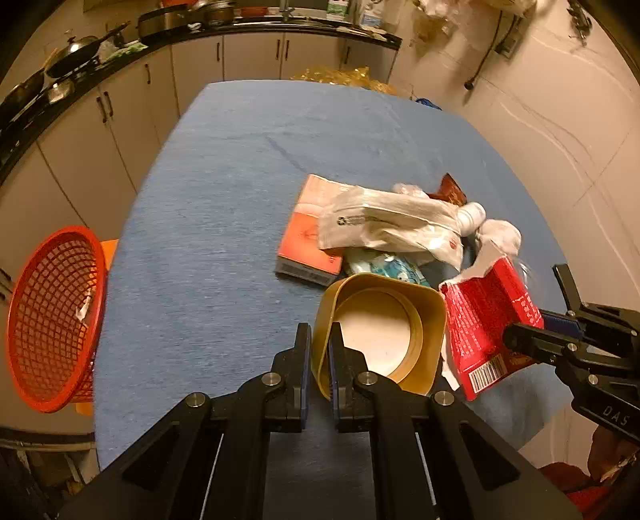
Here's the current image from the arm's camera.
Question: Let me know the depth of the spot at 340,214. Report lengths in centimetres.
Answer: I'd say 17.6 cm.

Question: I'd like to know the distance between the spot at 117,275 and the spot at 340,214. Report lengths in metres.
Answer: Around 0.204 m.

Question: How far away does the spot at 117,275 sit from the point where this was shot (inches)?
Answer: 6.6 in or so.

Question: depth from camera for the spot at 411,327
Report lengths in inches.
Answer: 5.0 in from the camera.

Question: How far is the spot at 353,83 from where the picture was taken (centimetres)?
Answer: About 72.5 cm.

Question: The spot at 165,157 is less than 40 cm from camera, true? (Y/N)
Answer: Y

